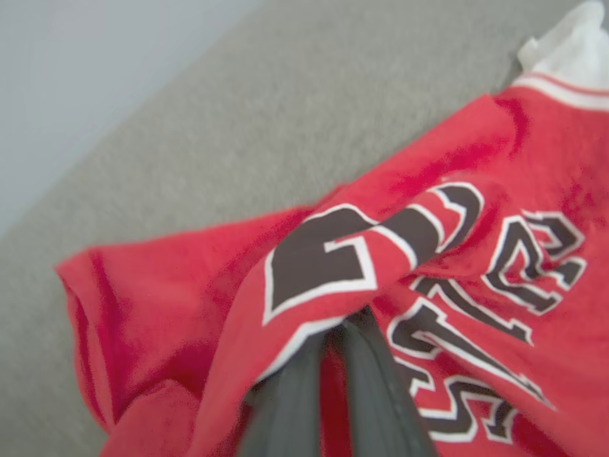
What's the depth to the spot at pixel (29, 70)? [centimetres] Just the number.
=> 20
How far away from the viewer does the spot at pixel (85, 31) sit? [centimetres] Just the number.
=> 21
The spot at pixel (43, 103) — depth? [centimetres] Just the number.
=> 22
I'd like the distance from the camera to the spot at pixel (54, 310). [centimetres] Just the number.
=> 18
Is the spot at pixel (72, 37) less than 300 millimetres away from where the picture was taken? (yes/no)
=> Yes
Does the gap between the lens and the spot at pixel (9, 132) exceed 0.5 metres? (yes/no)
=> No
